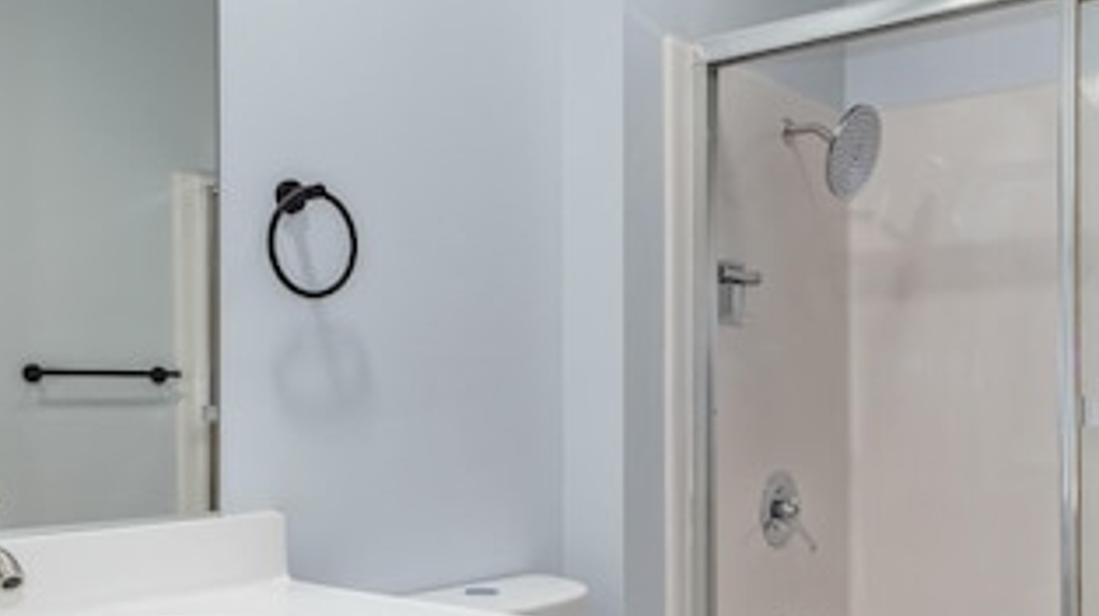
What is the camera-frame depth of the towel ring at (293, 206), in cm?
154.3
